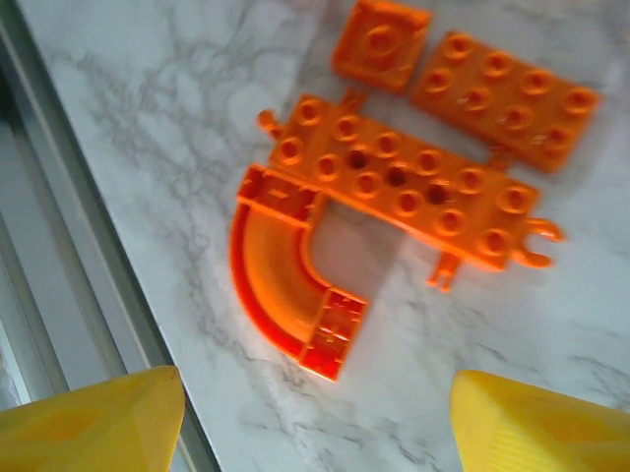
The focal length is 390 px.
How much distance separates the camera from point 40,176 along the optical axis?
0.19 meters

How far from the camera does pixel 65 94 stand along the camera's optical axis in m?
0.19

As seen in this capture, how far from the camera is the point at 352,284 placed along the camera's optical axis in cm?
15.9

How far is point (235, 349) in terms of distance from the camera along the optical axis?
164mm

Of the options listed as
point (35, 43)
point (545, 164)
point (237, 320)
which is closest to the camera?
point (545, 164)

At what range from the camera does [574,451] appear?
2.25 inches

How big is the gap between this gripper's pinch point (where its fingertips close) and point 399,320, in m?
0.07

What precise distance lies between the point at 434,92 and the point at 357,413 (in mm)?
128

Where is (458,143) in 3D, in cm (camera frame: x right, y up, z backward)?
(5.8, 3.9, -15.7)

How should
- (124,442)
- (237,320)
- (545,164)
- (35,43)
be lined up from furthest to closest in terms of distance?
1. (35,43)
2. (237,320)
3. (545,164)
4. (124,442)

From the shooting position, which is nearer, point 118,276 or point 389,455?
point 389,455

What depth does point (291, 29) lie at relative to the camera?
0.573 feet

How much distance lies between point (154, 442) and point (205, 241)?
103 millimetres

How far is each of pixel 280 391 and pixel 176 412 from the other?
0.07 meters

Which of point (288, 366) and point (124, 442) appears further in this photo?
point (288, 366)

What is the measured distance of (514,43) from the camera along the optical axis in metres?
0.16

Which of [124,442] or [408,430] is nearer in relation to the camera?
[124,442]

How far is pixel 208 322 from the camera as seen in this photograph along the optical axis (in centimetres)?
16.7

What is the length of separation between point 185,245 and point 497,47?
157 millimetres

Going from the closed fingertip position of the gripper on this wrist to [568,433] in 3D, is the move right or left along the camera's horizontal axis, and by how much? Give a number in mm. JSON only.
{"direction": "right", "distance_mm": 46}

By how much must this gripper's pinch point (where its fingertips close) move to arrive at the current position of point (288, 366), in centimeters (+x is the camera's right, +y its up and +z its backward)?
(-1.1, -1.6, -6.6)

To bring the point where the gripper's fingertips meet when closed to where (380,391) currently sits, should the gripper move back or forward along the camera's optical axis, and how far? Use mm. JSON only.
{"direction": "forward", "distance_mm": 59}

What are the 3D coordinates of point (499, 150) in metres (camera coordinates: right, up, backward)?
(0.071, 0.034, -0.147)

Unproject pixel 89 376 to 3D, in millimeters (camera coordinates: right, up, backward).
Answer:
(-101, -62, -172)

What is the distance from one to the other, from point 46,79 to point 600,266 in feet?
0.87

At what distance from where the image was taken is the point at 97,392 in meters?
0.07

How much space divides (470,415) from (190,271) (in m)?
0.13
